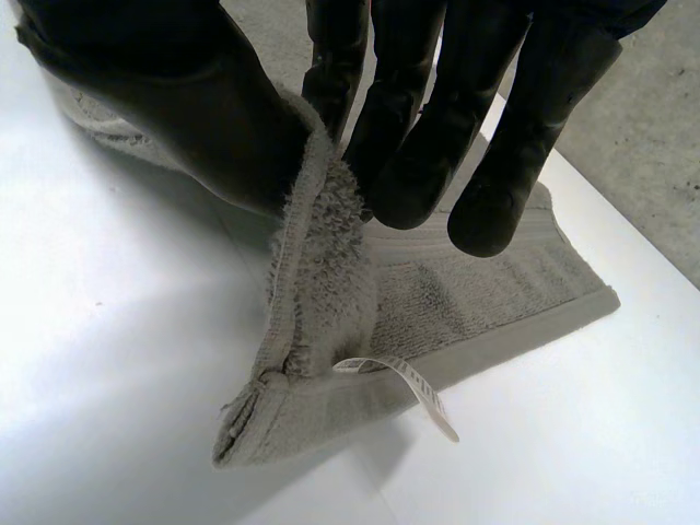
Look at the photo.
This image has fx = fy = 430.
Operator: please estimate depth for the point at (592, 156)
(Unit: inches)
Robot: Roughly 22.8 in from the viewpoint.
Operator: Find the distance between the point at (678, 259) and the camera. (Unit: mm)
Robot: Roughly 530 mm from the viewpoint.
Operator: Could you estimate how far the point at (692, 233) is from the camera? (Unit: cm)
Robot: Around 51.7 cm.
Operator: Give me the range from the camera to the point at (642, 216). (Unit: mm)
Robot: Estimated at 550 mm.
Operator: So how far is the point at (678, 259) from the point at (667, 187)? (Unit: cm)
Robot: Close to 9.1 cm.
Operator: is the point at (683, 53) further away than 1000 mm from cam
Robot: no
